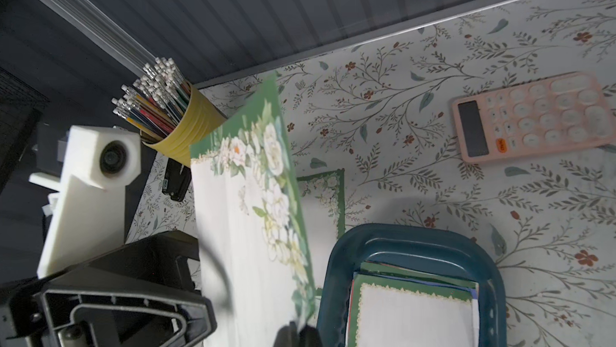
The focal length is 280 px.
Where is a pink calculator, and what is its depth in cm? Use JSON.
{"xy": [535, 120], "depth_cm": 32.3}
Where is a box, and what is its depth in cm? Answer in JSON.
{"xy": [412, 239], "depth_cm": 30.8}
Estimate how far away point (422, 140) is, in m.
0.394
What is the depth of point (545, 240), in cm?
29.1
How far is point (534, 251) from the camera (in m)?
0.292
